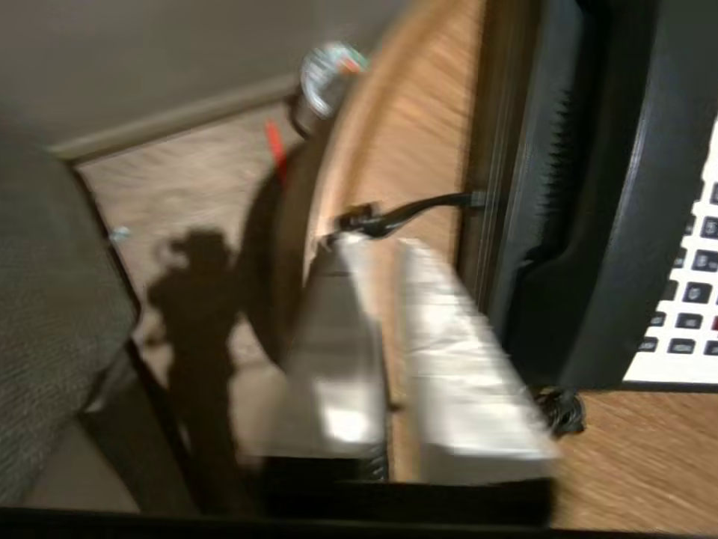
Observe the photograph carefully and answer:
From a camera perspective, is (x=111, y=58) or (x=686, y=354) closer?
(x=686, y=354)

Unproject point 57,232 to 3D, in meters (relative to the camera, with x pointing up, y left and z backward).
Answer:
(0.037, 0.296, -0.463)

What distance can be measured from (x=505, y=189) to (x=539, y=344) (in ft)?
0.209

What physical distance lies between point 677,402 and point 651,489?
0.055 meters

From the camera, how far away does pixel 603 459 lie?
0.284m

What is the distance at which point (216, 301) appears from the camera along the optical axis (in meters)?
0.812

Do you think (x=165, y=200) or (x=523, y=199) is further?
(x=165, y=200)

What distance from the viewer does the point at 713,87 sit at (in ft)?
0.578

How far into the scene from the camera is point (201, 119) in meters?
0.754

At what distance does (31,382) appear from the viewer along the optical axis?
0.281 m

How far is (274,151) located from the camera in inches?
31.82

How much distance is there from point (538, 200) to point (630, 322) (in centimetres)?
5.8

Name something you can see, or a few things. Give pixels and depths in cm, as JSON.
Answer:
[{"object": "keys", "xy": [707, 260], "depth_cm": 23.9}, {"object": "phone handset", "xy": [611, 224], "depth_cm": 17.5}]

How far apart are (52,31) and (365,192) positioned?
0.309 m

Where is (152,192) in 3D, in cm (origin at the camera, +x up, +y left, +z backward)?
(12.3, 32.7, -75.8)

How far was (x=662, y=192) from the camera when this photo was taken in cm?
17.7

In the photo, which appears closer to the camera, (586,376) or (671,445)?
(586,376)

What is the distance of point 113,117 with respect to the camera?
61.3 cm
